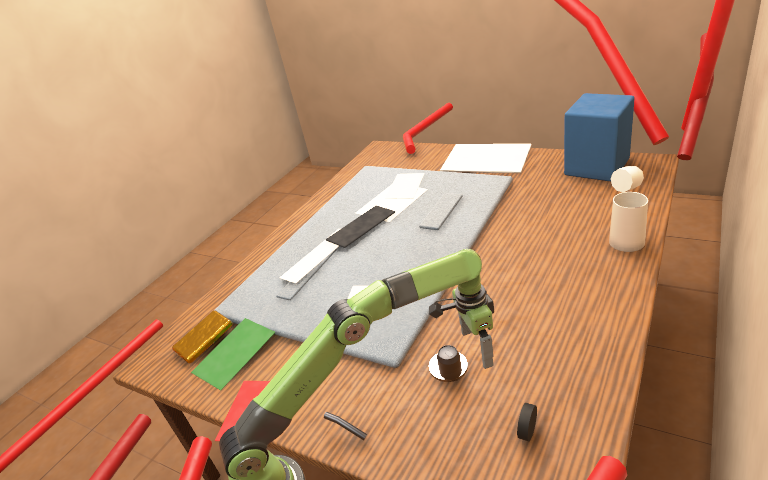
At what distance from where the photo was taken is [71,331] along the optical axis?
10.438ft

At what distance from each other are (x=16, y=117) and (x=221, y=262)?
144.8 cm

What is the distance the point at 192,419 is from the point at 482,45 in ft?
9.12

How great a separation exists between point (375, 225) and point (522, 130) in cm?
182.8

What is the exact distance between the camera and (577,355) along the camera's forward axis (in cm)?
154.0

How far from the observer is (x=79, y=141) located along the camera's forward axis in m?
3.08

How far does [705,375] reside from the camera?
7.348ft

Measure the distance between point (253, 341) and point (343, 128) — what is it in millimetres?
2847

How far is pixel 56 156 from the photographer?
2.98 meters

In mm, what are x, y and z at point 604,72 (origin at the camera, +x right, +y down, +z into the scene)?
(1322, -1005, 3174)

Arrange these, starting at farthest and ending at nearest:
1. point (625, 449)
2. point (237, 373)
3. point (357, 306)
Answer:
point (237, 373) > point (625, 449) > point (357, 306)

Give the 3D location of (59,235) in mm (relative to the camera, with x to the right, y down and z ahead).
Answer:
(-1868, -26, 3046)

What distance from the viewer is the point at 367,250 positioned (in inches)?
84.06

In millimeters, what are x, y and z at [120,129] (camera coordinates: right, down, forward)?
(-1637, -686, 3287)

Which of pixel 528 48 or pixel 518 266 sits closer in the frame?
pixel 518 266

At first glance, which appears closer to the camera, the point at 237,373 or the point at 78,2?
the point at 237,373

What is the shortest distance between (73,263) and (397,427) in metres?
2.56

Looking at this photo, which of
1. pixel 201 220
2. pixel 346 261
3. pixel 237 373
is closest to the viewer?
pixel 237 373

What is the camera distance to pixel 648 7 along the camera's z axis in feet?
9.45

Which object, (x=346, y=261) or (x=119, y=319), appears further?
(x=119, y=319)

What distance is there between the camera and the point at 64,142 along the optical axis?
3.00m

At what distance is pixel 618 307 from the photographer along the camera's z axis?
166.7 cm

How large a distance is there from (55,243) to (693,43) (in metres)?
3.73
